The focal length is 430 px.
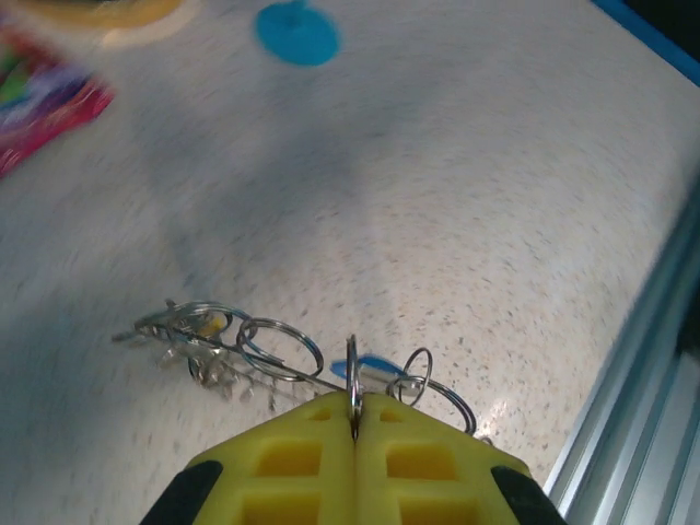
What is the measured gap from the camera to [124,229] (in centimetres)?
26.6

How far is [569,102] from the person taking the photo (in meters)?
0.429

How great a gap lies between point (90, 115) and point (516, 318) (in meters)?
0.328

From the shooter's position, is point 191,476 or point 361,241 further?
point 361,241

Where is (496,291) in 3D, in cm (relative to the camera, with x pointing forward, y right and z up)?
(31.7, 10.9, -2.2)

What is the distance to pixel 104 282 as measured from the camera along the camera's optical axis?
0.824 feet

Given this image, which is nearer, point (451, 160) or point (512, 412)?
point (512, 412)

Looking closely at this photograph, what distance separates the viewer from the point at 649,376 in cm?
32.4

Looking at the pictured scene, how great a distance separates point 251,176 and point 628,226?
0.330 m

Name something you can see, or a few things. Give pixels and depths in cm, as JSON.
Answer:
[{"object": "blue tag", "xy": [372, 368], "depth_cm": 27.1}]

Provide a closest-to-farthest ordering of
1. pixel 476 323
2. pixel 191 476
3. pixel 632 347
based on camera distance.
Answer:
pixel 191 476
pixel 476 323
pixel 632 347

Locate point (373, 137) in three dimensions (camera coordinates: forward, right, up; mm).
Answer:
(346, 19, 101)

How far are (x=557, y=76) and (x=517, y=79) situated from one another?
0.175 feet

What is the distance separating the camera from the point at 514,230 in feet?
1.132

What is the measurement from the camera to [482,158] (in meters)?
0.368

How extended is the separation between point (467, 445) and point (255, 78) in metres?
0.337

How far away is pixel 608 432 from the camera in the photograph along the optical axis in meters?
0.299

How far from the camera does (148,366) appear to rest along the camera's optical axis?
0.786 feet
